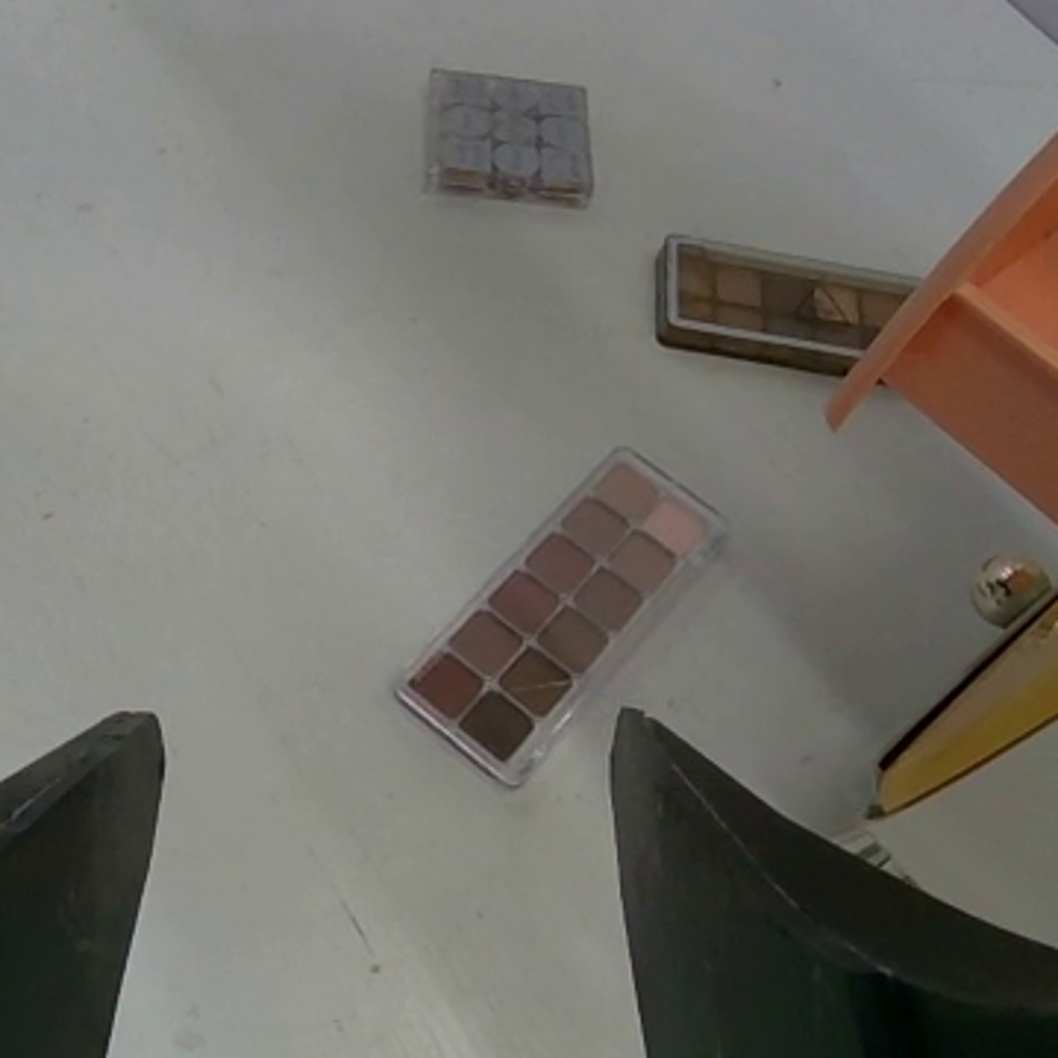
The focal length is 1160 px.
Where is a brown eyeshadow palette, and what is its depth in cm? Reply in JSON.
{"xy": [592, 583], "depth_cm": 39.6}
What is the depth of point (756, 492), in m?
0.43
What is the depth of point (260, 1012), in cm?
32.1
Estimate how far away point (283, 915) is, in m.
0.34
